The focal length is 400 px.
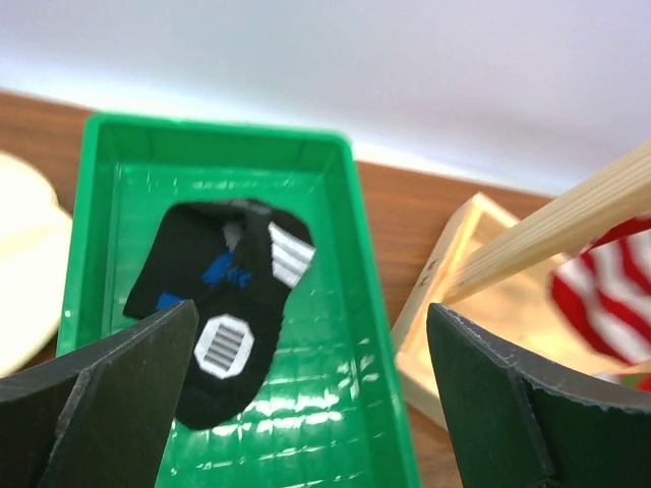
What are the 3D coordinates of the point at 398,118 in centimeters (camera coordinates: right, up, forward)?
(8.1, 15.8, 48.6)

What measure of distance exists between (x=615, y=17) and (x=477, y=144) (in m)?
0.189

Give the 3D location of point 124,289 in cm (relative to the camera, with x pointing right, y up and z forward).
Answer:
(-17.8, -3.6, 33.7)

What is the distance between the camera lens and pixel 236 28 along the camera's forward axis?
14.80 inches

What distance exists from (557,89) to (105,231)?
503 mm

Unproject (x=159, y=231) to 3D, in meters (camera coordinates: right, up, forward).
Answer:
(-0.157, 0.015, 0.359)

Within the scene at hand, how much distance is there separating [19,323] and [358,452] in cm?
28.2

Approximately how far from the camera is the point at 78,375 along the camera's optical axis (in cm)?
8.1

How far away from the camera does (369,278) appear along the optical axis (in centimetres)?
35.6

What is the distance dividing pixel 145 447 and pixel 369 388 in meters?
0.261

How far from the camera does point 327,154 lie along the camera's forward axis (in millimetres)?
424

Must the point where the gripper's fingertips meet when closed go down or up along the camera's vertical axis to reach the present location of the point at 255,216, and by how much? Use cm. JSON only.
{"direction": "up", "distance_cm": 5.3}

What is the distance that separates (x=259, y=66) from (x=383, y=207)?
0.206 meters

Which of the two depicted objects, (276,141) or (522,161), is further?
(522,161)

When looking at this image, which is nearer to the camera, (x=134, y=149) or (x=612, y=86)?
(x=134, y=149)

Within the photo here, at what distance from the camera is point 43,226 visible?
0.312 meters

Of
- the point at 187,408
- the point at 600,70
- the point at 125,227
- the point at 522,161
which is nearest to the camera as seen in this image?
the point at 187,408

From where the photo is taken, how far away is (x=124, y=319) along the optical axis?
32.8 centimetres

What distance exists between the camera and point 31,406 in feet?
0.218

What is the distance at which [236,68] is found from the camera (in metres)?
0.413

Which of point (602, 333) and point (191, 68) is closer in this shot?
point (602, 333)

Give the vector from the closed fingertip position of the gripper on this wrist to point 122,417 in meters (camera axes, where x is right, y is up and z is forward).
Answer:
(-0.043, -0.017, -0.052)

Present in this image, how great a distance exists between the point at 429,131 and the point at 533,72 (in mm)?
130

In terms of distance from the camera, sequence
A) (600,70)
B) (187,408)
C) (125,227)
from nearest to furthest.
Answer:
(187,408) < (125,227) < (600,70)

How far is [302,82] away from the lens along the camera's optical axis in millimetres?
434

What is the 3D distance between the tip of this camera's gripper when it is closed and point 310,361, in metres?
0.229

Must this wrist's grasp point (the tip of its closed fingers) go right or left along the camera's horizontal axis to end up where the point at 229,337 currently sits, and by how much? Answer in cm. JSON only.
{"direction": "left", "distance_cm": 7.9}
